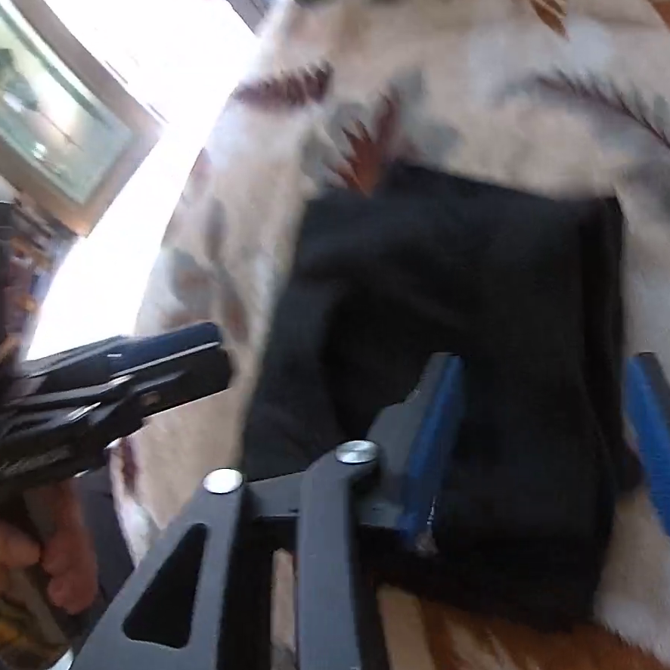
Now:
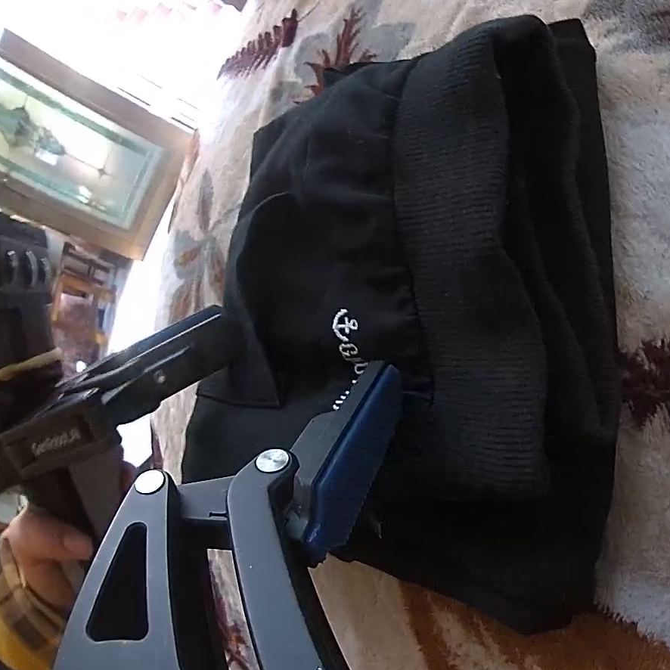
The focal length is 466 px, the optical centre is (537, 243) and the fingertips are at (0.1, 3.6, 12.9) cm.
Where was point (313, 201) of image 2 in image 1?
[390, 302]
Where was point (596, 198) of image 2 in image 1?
[617, 331]
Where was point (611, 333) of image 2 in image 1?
[618, 428]
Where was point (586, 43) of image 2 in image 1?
[620, 212]
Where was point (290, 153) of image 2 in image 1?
[361, 248]
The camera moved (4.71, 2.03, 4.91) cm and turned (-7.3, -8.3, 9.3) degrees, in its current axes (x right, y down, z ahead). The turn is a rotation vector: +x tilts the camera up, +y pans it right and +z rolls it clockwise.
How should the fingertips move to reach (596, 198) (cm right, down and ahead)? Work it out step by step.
Match in image 1: (617, 331)
Lens distortion: small
With the camera's turn undone = (617, 331) rotated by (7.3, 8.3, -9.3) degrees = (696, 253)
Disparity in x = 696 - 596 = 100 px
Pixels from centre = 696 - 537 = 159 px
Depth = (focal length * move right - pixels from centre * move ahead) / disparity = (466 * 4.71 - 159 * 4.91) / 100 = (2194.86 - 780.69) / 100 = 1414.17 / 100 = 14.1 cm
Right of the camera = (x - centre x) * depth / focal length = (596 - 537) * 14.1 / 466 = 1.8 cm
Down from the camera = (y - centre y) * depth / focal length = (198 - 243) * 14.1 / 466 = -1.4 cm
Offset = (right, down, depth) - fingertips = (1.8, -1.4, 14.1) - (0.1, 3.6, 12.9) = (1.7, -5.0, 1.2) cm
Would closing now pinch that exact spot? no
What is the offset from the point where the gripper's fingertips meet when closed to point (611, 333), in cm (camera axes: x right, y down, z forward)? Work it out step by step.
Match in image 1: (618, 428)
Lens distortion: too large to triangulate
Depth: about 12.3 cm
Right of the camera = (x - centre x) * depth / focal length = (611 - 537) * 12.3 / 466 = 2.0 cm
Down from the camera = (y - centre y) * depth / focal length = (333 - 243) * 12.3 / 466 = 2.4 cm
Offset = (right, down, depth) - fingertips = (2.0, 2.4, 12.3) - (0.1, 3.6, 12.9) = (1.9, -1.2, -0.6) cm
Would closing now pinch that exact spot? maybe
